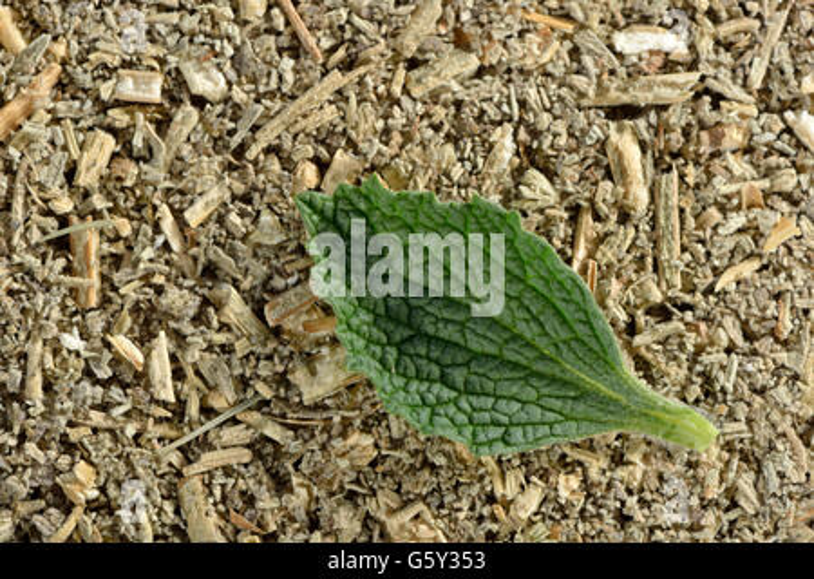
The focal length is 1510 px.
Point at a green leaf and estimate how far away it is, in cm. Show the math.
Pixel: (489, 355)
Edges: (297, 203), (699, 449)
Span in pixels = sqrt((699 - 297)**2 + (449 - 203)**2) = 471 px
Actual span ~ 3.5 cm
Distance from the camera = focal length * actual span / span in pixels = 1510 * 3.5 / 471 = 11.2 cm
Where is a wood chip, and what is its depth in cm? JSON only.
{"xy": [668, 230], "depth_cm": 11.7}
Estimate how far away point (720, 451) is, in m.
0.118
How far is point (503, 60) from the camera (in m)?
0.116
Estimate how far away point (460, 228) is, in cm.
11.0
